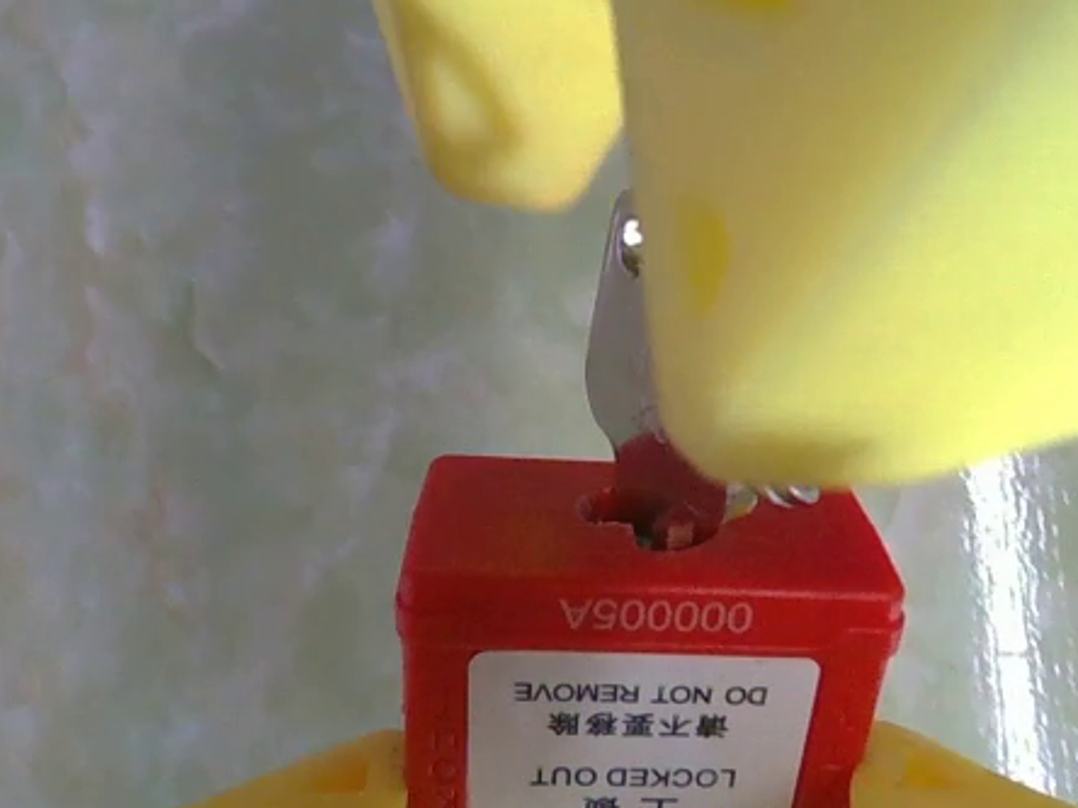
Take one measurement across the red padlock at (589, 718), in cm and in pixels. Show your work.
Actual size ≈ 3.6 cm
Edges: (405, 714), (866, 726)
Size in pixels = √((866 − 405)² + (726 − 714)²) = 461 px
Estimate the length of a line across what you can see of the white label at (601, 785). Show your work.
Actual size ≈ 2.6 cm
Edges: (468, 784), (794, 787)
Size in pixels = √((794 − 468)² + (787 − 784)²) = 326 px
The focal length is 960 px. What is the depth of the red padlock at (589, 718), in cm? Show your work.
Distance from the camera = focal length × actual size ÷ size in pixels = 960 × 3.6 ÷ 461 = 7.5 cm
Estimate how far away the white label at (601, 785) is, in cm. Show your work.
Distance from the camera = focal length × actual size ÷ size in pixels = 960 × 2.6 ÷ 326 = 7.7 cm
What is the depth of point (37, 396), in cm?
23.8
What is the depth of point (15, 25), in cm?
26.7
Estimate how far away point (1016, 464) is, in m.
0.216
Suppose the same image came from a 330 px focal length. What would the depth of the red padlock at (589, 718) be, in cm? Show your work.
Distance from the camera = focal length × actual size ÷ size in pixels = 330 × 3.6 ÷ 461 = 2.6 cm
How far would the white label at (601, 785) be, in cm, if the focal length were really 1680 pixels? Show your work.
Distance from the camera = focal length × actual size ÷ size in pixels = 1680 × 2.6 ÷ 326 = 13.4 cm
